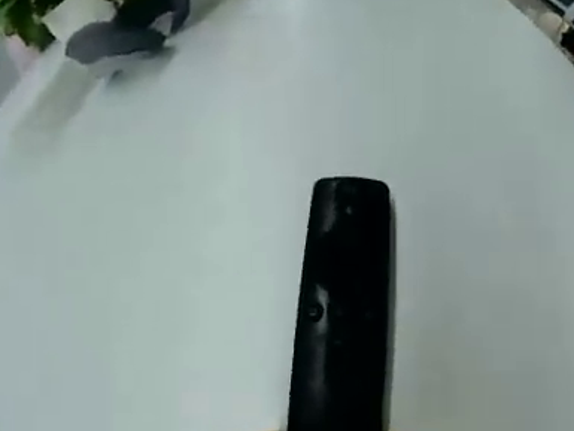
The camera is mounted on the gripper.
* **camera-to-black remote control at (337,342) distance (meters):** 0.106
* **depth excess of the spot at (164,115) over the white bench at (142,312) (meters):** 0.081
* **line length the white bench at (142,312) to the spot at (169,385) (meters):** 0.042
* **larger camera distance the spot at (207,130) or the spot at (155,395):** spot at (207,130)
* **the spot at (169,385) range from camera (meters):** 0.129
